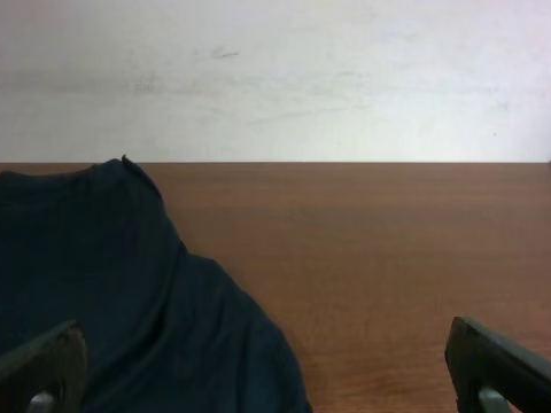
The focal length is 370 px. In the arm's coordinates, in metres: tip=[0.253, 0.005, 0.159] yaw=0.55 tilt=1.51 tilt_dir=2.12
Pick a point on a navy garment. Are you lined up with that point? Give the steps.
Navy garment: at (72, 299)
Going straight down, the gripper lands: below the picture
Error right in the picture ≈ -0.161 m
Error up in the picture ≈ 0.168 m
Picture right, in the arm's axes = (cos(yaw), sin(yaw)) = (cos(0.55), sin(0.55)) = (0.853, 0.523)
Picture up, in the arm's axes = (-sin(yaw), cos(yaw)) = (-0.523, 0.853)
Move = error right * picture right + error up * picture up = -0.161 * (0.853, 0.523) + 0.168 * (-0.523, 0.853) = (-0.225, 0.059) m
Target = tip + move = (0.253, 0.005) + (-0.225, 0.059) = (0.028, 0.064) m
Distance to move = sqrt((-0.225)^2 + 0.059^2) = 0.233 m
Lined up (within 0.02 m)? 0.233 >= 0.02, so no
